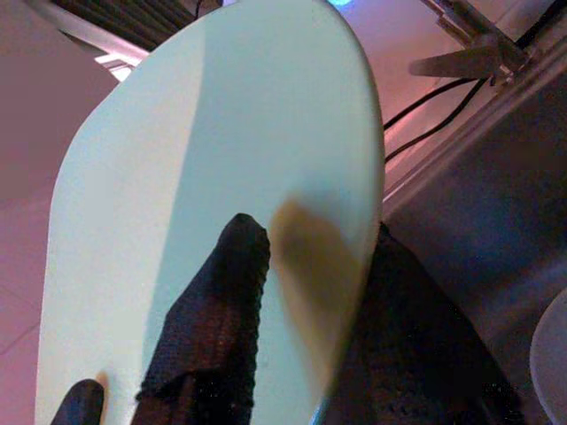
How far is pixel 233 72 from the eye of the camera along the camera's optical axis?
5.72 inches

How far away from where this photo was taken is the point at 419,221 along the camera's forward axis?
0.371 metres

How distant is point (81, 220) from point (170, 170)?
9.3 centimetres

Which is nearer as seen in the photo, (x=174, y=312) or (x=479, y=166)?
(x=174, y=312)

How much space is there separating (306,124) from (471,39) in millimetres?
294

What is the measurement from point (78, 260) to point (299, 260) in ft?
0.566

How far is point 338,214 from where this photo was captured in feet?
0.290

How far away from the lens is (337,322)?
80mm

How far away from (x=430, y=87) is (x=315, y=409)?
0.389 metres

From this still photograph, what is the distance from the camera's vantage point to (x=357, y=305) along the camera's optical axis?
0.078m

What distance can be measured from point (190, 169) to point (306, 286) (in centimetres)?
8.9

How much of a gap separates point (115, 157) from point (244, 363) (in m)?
0.174

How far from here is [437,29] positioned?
1.180 ft

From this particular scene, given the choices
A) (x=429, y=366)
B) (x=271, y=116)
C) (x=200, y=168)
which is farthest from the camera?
(x=200, y=168)

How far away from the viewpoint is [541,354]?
268mm

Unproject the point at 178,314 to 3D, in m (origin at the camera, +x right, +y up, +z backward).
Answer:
(-0.019, -0.020, -0.065)

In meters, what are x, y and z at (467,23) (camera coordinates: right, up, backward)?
(0.166, 0.164, -0.315)

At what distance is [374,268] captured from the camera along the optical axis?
0.247 ft

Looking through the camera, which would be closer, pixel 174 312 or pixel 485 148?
pixel 174 312

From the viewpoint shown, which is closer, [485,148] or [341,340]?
[341,340]

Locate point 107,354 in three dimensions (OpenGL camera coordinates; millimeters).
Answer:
(-82, -70, -165)

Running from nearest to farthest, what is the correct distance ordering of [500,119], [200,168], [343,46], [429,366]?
[429,366], [343,46], [200,168], [500,119]

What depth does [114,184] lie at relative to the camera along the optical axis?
0.660 feet
